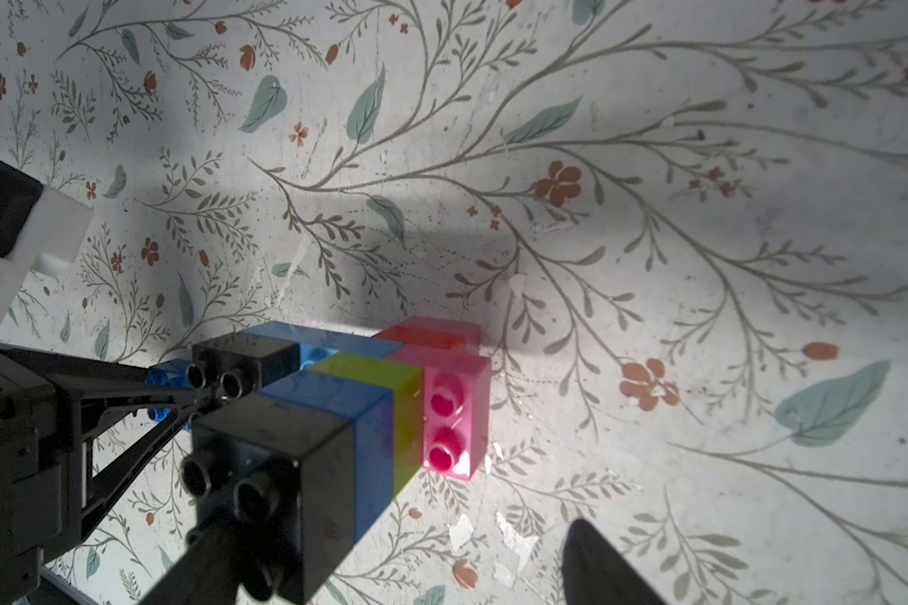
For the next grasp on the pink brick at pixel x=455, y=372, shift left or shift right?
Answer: right
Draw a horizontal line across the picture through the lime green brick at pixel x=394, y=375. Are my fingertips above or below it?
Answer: below
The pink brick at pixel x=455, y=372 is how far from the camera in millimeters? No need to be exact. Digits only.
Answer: 133
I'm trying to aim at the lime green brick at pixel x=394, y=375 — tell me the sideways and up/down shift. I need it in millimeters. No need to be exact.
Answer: 5 left; 10 up
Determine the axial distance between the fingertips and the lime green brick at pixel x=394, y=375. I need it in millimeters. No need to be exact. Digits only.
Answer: 41
